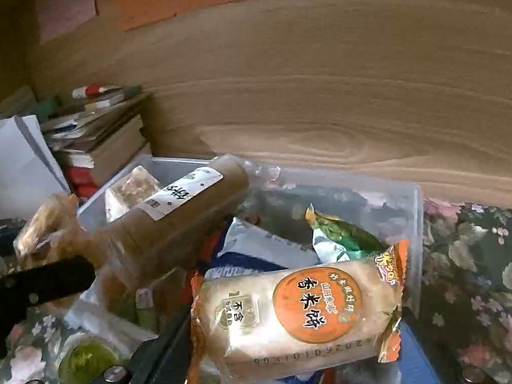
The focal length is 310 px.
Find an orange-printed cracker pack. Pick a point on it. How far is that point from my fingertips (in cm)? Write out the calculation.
Where the fingertips would meet: pixel (296, 322), depth ≈ 12.9 cm
Orange-printed cracker pack: pixel (276, 324), depth ≈ 10.9 cm
Forward = object depth − fingertip depth = 10.9 − 12.9 = -2.0 cm
Right of the fingertips ≈ -0.7 cm
Down from the fingertips ≈ -0.5 cm
Total distance = √(forward² + right² + down²) = √((-2.0)² + (-0.7)² + (-0.5)²) = 2.2 cm
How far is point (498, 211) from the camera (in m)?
0.264
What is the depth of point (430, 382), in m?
0.074
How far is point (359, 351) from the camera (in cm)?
11.2
